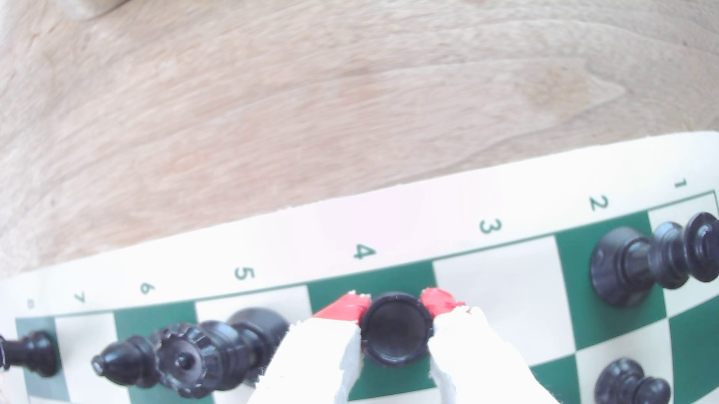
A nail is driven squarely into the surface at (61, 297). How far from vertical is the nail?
1 degree.

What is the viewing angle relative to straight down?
15 degrees.

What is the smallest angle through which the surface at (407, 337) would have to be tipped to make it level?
8 degrees.

